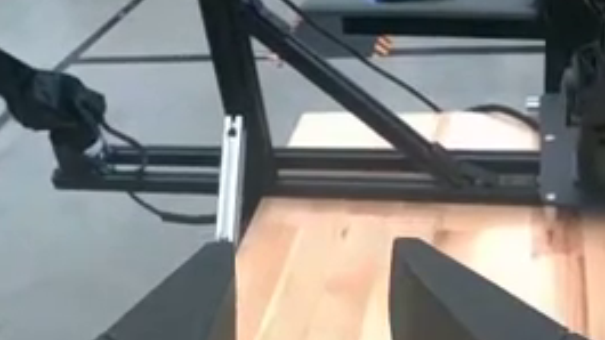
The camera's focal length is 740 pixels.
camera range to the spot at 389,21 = 109.5 centimeters.
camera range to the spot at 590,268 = 68.6 centimeters.
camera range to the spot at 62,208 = 240.0 centimeters.
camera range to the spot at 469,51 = 285.4 centimeters.
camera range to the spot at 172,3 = 384.8 centimeters.
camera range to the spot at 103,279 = 206.4 centimeters.
